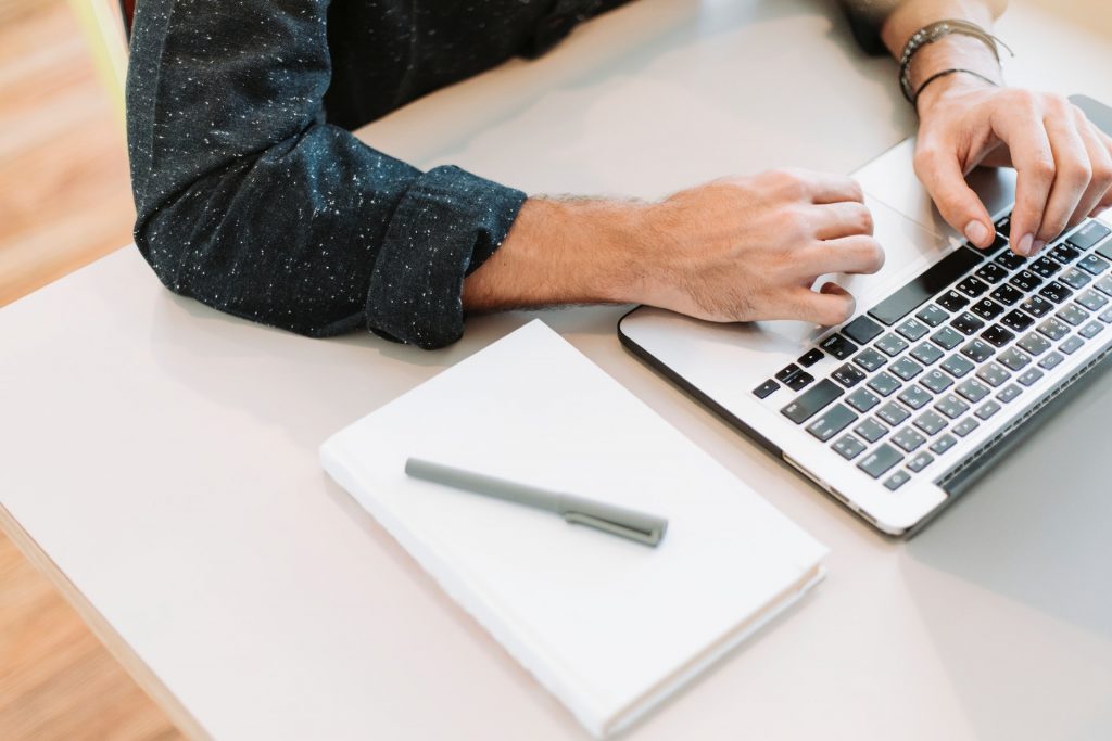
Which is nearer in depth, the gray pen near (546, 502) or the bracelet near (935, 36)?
The gray pen
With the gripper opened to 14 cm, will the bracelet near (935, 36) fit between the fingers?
Yes
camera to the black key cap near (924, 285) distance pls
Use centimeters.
104.2 cm
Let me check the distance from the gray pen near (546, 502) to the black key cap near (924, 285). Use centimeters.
29.6 cm
